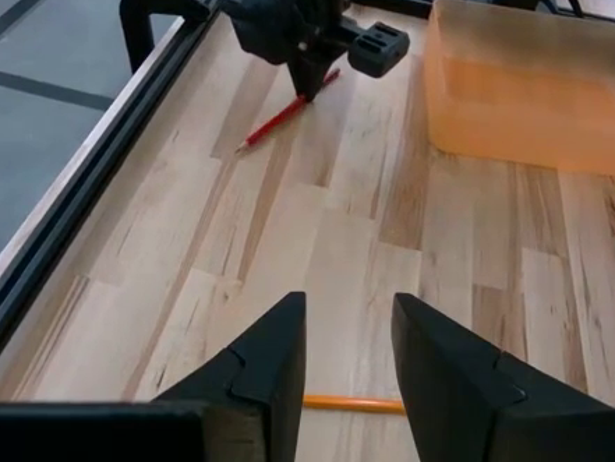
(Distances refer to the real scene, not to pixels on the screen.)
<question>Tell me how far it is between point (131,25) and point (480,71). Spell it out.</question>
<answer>four hundred fourteen millimetres</answer>
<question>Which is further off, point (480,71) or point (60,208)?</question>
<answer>point (480,71)</answer>
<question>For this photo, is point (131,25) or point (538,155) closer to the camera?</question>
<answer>point (538,155)</answer>
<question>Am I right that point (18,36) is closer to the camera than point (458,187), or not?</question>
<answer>no</answer>
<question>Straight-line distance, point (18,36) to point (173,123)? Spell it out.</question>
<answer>one thousand nine hundred twenty-four millimetres</answer>
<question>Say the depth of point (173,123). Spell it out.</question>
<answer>four hundred forty-two millimetres</answer>
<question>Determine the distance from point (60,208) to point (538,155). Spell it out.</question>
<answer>four hundred thirty-nine millimetres</answer>
